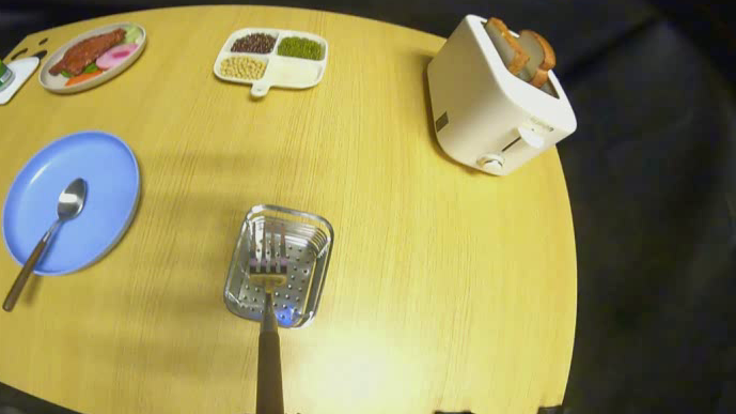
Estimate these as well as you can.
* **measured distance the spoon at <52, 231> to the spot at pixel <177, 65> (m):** 0.345
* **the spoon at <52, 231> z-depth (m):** 0.290
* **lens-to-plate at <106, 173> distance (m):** 0.348
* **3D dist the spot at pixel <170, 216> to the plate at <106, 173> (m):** 0.117
